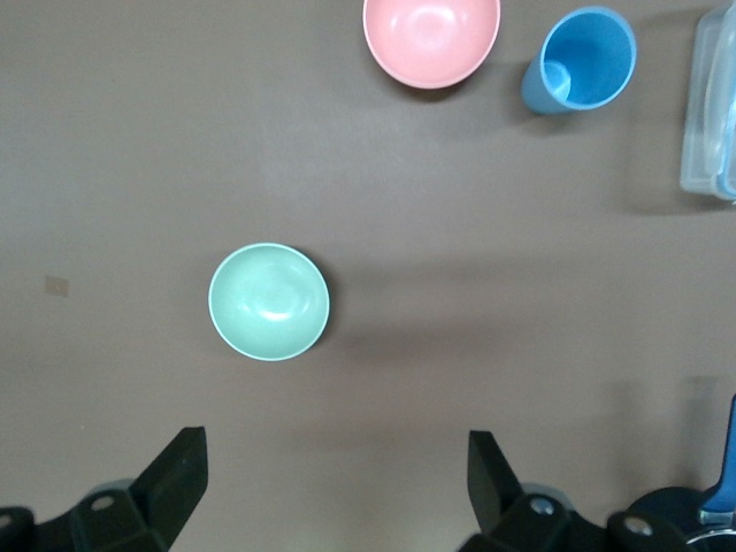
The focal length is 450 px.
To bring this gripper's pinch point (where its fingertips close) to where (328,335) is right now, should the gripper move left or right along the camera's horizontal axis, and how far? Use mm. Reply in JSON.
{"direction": "left", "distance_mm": 42}

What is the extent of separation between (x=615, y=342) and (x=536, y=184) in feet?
0.714

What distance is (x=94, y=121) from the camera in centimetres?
51.1

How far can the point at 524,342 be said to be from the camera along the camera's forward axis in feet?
1.784

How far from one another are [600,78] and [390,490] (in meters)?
0.541

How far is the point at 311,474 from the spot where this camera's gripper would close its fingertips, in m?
0.477

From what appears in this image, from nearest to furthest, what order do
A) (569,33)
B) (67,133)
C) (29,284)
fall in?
(569,33)
(67,133)
(29,284)

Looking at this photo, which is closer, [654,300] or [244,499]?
[654,300]

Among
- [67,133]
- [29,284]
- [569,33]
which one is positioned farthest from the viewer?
[29,284]

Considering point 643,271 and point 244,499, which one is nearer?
point 643,271

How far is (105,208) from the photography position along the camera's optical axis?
1.740 ft

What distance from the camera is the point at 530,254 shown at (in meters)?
0.523

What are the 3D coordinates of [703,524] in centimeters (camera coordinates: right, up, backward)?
(39.6, -29.5, -52.7)

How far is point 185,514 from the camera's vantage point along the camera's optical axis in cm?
13.4

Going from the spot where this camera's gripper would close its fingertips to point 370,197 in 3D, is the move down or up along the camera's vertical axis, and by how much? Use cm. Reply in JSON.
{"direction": "up", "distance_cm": 15.3}

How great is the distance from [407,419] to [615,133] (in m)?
0.417

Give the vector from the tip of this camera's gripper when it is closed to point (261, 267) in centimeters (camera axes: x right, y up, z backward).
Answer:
(-11.7, 7.2, -35.9)

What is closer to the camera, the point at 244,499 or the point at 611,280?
the point at 611,280

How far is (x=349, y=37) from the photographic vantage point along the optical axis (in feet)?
1.589

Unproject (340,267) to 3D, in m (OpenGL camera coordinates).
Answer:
(-0.036, 0.013, -0.536)

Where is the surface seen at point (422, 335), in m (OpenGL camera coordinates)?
(0.063, -0.070, -0.547)

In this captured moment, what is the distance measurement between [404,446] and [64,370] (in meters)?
0.452

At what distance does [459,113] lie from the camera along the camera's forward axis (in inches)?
19.51

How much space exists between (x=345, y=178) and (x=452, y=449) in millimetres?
367

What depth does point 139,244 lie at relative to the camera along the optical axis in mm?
538

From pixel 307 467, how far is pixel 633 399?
0.426 metres

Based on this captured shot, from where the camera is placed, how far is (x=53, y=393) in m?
0.580
